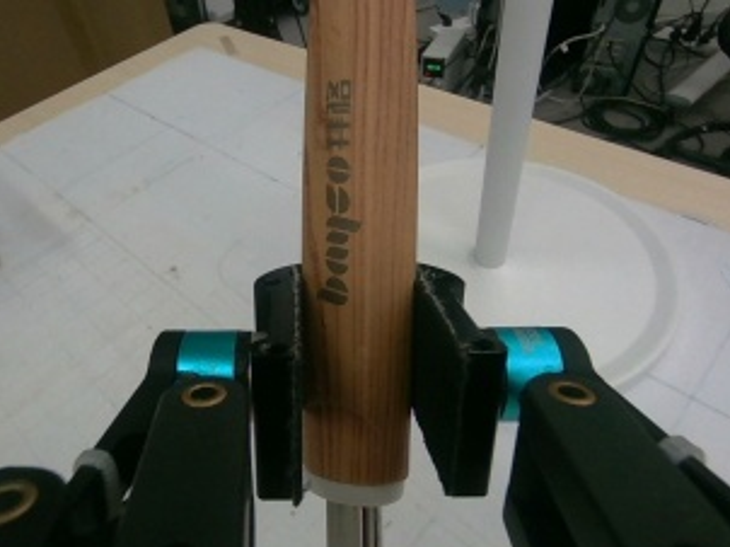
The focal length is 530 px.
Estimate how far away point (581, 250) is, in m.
0.319
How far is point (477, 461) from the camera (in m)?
0.079
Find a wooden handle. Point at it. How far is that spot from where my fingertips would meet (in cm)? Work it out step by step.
Where the fingertips would meet: at (340, 320), depth ≈ 11.2 cm
Wooden handle: at (361, 54), depth ≈ 8.9 cm
Forward = object depth − fingertip depth = 8.9 − 11.2 = -2.3 cm
Right of the fingertips ≈ 0.2 cm
Down from the fingertips ≈ -4.6 cm
Straight-line distance = √(forward² + right² + down²) = √((-2.3)² + 0.2² + (-4.6)²) = 5.1 cm
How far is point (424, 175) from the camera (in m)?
0.381
